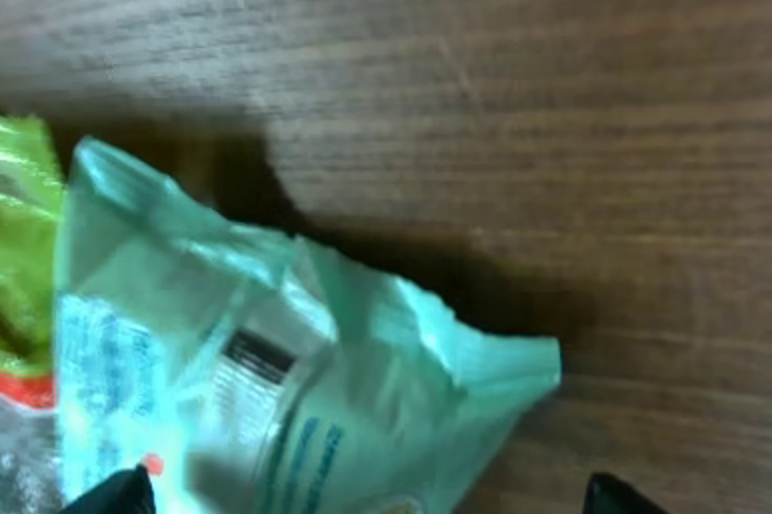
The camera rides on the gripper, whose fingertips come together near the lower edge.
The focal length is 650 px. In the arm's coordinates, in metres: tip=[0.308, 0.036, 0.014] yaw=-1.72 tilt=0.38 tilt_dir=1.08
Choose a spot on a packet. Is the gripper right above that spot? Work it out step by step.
Packet: at (273, 375)
Where the gripper would land: (364, 502)
Gap right in the image ≈ -0.011 m
Gap up in the image ≈ 0.022 m
Image right, in the arm's axes = (cos(yaw), sin(yaw)) = (cos(-1.72), sin(-1.72)) = (-0.149, -0.989)
Image up, in the arm's axes = (-sin(yaw), cos(yaw)) = (0.989, -0.149)
Move = gap right · image right + gap up · image up = -0.011 · (-0.149, -0.989) + 0.022 · (0.989, -0.149) = (0.023, 0.008) m
Target = tip + move = (0.308, 0.036) + (0.023, 0.008) = (0.331, 0.044) m
Length of the move = √(0.023² + 0.008²) = 0.024 m
Lined up (within 0.02 m)? 0.024 ≥ 0.02, so no
